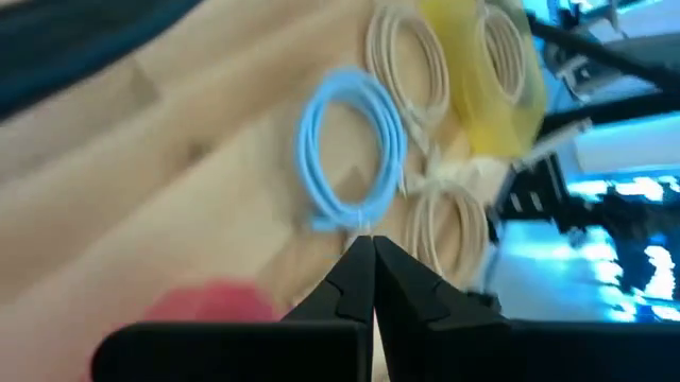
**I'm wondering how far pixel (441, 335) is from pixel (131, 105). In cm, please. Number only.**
22.2

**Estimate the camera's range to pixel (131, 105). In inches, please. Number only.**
8.1

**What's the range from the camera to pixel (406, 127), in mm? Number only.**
398

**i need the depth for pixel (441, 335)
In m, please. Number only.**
0.052

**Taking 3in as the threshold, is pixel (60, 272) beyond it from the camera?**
Yes

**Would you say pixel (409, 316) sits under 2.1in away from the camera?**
No

